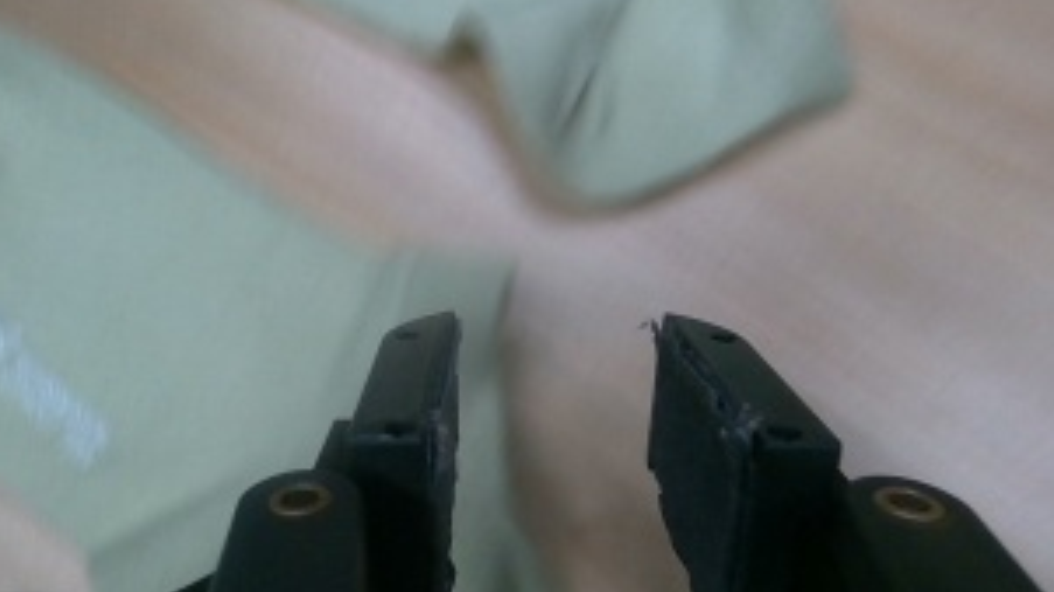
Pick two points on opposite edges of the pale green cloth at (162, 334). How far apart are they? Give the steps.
Actual span: about 7.9 cm
Edge pixels: (69, 535), (235, 179)
Apparent span = sqrt((235 - 69)^2 + (535 - 179)^2) = 393 px
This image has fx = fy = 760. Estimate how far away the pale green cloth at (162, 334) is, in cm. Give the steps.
Depth = focal length * actual span / apparent span = 760 * 7.9 / 393 = 15.3 cm
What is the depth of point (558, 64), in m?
0.16
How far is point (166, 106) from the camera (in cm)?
17.2
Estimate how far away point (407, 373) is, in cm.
8.7
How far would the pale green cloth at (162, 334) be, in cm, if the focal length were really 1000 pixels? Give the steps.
Depth = focal length * actual span / apparent span = 1000 * 7.9 / 393 = 20.1 cm
